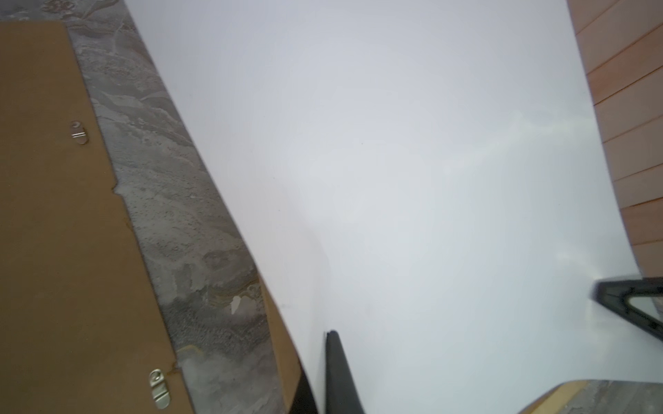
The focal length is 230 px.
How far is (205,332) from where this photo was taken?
0.580ft

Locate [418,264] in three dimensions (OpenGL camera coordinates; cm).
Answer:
(4.6, -2.4, -11.5)

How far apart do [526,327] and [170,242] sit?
0.819 feet

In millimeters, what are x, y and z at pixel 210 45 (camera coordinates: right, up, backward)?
(-42, 58, -86)

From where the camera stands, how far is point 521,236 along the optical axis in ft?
0.43

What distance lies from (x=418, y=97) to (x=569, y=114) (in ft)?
0.37

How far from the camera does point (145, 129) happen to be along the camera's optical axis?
210 millimetres

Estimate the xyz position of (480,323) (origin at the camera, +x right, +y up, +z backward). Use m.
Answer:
(0.083, -0.055, -0.124)

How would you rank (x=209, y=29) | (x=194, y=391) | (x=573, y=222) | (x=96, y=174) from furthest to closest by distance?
(x=96, y=174), (x=194, y=391), (x=573, y=222), (x=209, y=29)

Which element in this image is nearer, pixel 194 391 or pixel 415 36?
pixel 415 36

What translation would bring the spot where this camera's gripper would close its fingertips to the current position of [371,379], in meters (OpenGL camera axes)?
(0.023, -0.022, -0.015)

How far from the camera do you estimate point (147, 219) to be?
18.8cm

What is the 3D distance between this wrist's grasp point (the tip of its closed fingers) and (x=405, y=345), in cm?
4.5

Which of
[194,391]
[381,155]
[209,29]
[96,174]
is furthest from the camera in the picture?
[96,174]

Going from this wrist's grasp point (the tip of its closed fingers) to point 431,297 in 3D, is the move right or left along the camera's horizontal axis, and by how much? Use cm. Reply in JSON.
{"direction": "right", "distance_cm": 5.4}

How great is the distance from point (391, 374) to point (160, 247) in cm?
18.5

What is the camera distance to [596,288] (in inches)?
5.89

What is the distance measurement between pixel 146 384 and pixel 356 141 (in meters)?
0.20

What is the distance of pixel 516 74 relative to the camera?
13.8cm

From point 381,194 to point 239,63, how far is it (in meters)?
0.08

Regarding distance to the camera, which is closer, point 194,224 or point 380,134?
point 380,134

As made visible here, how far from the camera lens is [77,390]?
0.478 ft

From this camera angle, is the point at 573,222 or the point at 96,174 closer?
the point at 573,222

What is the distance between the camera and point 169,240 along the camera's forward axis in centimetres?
18.8

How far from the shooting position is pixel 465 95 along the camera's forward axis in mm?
127

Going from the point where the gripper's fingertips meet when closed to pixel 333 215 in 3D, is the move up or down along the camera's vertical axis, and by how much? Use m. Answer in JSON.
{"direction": "up", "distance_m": 0.050}

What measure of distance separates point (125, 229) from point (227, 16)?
0.17 m
